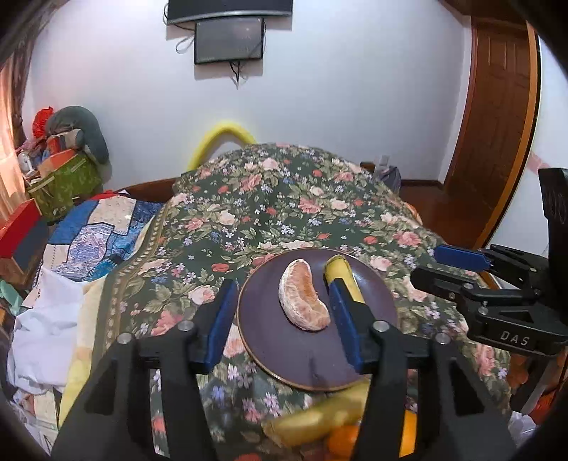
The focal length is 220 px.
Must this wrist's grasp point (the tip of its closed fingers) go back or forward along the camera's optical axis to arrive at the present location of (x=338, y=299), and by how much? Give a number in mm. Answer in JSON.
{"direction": "back", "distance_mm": 38}

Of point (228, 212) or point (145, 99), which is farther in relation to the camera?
point (145, 99)

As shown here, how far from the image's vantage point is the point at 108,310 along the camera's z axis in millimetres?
229

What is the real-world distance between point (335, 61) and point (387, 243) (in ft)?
4.376

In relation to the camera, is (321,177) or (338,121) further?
(338,121)

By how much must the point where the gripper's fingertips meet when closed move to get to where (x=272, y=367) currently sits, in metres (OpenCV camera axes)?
(-0.011, 0.102, 0.052)

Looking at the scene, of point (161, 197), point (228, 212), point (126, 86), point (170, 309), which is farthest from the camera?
point (126, 86)

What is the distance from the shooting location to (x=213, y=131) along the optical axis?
4.004 ft

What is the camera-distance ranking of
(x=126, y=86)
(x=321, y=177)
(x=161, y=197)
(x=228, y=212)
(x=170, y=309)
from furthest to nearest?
(x=126, y=86)
(x=161, y=197)
(x=321, y=177)
(x=228, y=212)
(x=170, y=309)

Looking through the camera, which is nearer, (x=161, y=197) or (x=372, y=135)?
(x=161, y=197)

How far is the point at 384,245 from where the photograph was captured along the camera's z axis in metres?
0.352

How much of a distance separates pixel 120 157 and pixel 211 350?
5.407ft

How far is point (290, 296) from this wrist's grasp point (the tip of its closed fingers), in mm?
119

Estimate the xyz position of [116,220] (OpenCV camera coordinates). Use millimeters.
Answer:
(-636, -31, 645)

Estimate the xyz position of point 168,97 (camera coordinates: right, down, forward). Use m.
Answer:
(-0.712, -0.804, 1.023)

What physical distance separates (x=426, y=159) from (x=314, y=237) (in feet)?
6.566

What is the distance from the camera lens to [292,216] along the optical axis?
452 mm

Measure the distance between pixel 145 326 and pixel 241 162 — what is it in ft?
1.578

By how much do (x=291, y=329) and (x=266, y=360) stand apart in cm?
5.1

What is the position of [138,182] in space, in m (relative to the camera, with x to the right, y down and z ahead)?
(-1.063, -0.339, 1.308)

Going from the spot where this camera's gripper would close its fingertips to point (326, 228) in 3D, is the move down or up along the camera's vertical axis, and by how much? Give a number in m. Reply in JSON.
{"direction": "up", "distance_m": 0.034}

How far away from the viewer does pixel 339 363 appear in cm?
19.8

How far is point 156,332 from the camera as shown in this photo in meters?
0.198

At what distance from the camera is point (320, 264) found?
11.66 inches

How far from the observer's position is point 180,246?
0.379m

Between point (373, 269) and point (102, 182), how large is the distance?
1802 mm

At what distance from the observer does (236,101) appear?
115.9 cm
